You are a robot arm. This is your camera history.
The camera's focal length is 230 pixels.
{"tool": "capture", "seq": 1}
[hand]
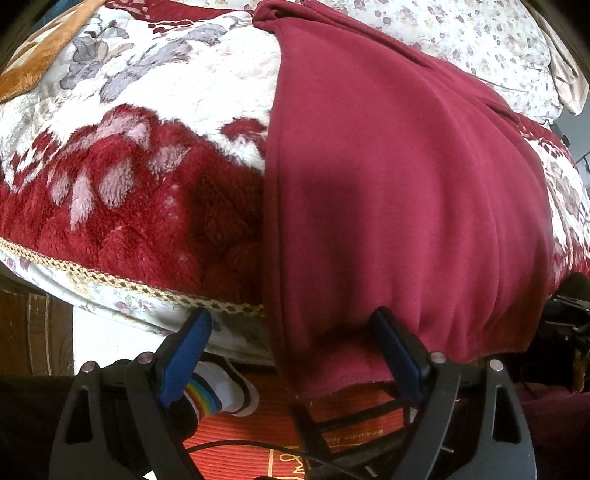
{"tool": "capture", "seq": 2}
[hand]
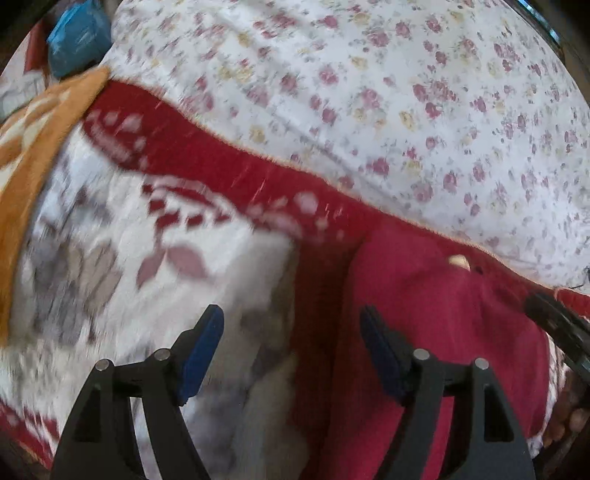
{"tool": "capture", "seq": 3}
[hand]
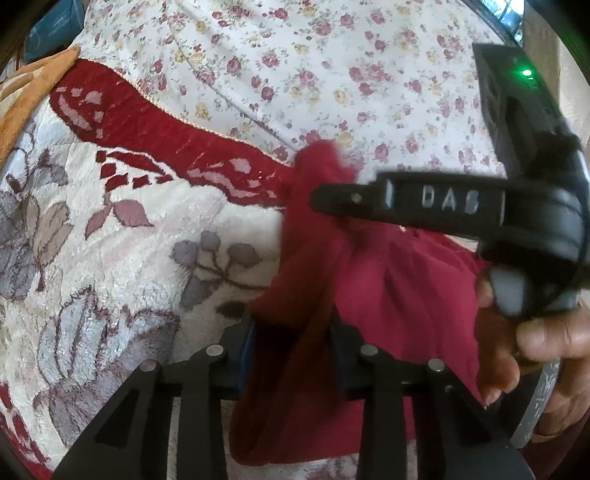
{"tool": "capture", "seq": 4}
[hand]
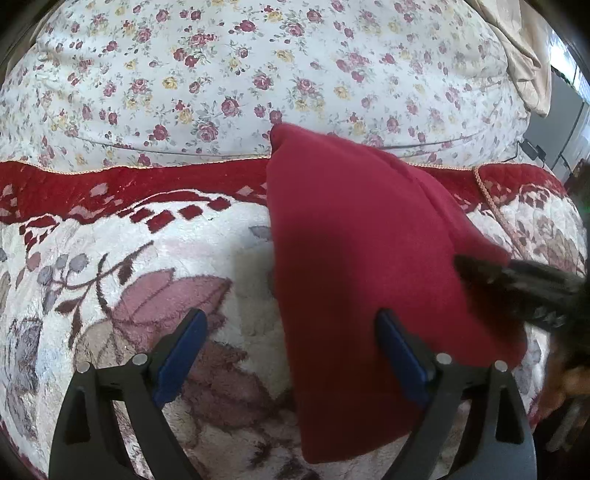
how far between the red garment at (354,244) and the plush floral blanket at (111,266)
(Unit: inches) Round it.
approx. 8 in
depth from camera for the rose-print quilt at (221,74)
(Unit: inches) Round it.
approx. 10 in
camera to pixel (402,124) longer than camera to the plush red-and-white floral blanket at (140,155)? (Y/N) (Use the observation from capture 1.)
Y
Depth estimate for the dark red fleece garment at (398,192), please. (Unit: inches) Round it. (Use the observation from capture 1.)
approx. 4 in
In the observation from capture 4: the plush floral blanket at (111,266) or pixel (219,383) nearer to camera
pixel (219,383)
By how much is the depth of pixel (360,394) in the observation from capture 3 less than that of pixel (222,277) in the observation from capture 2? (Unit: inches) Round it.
5 in
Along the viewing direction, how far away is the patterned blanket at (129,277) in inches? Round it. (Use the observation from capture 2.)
approx. 7 in
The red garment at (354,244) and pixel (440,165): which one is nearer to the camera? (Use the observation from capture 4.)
the red garment at (354,244)
